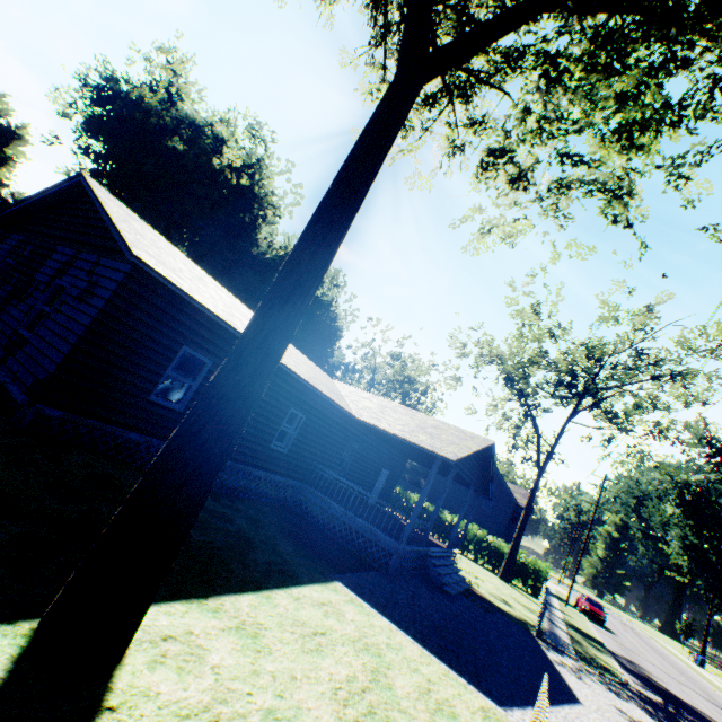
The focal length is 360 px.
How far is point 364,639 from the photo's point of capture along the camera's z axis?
7.17m

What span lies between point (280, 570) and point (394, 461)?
583 inches

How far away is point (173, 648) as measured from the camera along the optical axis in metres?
4.45

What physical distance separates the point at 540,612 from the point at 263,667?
15590 mm

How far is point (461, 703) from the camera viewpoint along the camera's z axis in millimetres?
6656

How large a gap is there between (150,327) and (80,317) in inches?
52.8

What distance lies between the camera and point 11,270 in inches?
450

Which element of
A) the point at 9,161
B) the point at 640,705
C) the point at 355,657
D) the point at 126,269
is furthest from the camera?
the point at 9,161

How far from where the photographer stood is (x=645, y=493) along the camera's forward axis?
78375mm

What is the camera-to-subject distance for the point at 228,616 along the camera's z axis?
5.63m

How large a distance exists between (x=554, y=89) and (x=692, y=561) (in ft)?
214

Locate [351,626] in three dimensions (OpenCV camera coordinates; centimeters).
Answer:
(-20, 544, 739)

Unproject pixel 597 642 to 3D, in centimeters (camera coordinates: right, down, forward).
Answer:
(1346, 1603, 2056)

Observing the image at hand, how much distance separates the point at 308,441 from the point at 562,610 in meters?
25.4

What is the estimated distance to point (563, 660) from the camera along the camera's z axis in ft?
43.1

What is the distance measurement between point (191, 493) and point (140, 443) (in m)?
6.52

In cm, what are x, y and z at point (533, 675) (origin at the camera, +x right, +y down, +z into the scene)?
(479, 874, 1005)

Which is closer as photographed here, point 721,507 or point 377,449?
point 377,449

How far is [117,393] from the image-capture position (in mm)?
8477

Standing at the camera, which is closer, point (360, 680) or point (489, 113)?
point (360, 680)

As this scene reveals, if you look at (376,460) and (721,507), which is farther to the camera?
(721,507)

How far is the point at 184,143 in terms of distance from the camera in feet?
135

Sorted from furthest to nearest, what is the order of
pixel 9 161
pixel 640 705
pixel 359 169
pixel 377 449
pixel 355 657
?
pixel 9 161 > pixel 377 449 > pixel 640 705 > pixel 355 657 > pixel 359 169
